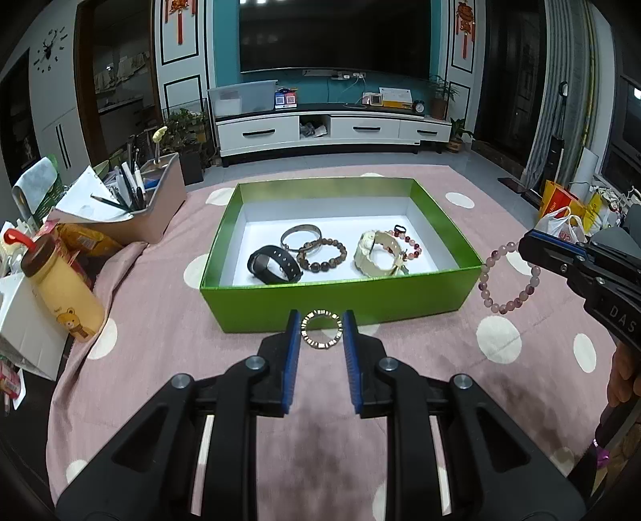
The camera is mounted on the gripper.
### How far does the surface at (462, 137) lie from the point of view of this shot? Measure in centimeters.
around 224.5 centimeters

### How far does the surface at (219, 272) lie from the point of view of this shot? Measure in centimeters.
around 24.2 centimeters

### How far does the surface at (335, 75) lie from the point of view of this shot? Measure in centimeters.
around 165.9 centimeters

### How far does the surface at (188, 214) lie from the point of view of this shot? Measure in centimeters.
around 41.2 centimeters

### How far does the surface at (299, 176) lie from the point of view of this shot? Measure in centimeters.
around 50.6 centimeters

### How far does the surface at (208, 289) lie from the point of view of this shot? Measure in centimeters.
around 19.0 centimeters

